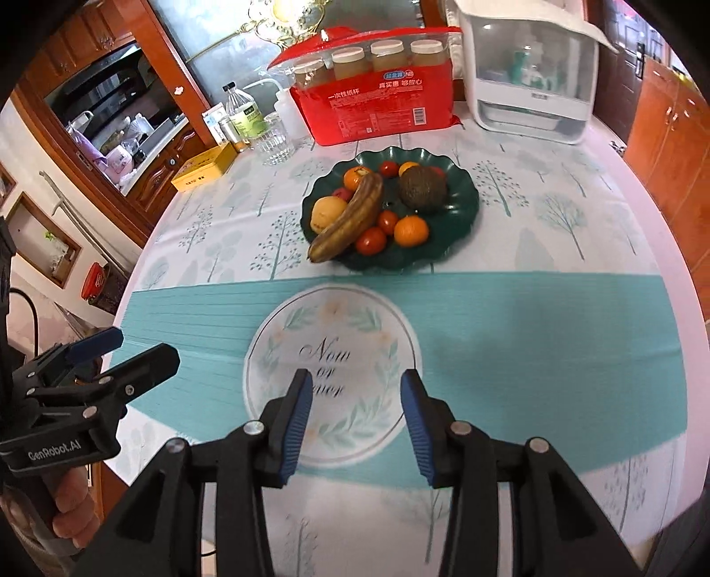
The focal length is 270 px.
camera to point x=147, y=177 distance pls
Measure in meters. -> Maybe 1.059 m.
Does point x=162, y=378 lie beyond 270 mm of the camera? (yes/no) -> no
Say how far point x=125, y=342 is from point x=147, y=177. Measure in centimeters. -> Straight line: 125.1 cm.
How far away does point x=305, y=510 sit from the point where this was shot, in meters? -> 0.214 m or so.
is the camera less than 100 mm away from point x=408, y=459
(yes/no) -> no
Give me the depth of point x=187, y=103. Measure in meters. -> Maybe 0.495 m.
